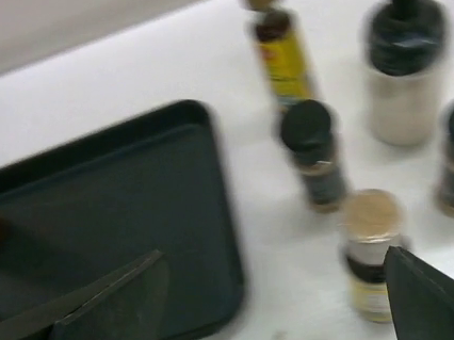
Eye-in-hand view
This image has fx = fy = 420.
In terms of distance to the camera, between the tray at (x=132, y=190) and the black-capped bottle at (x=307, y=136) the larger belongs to the tray.
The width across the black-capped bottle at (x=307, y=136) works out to 3 centimeters.
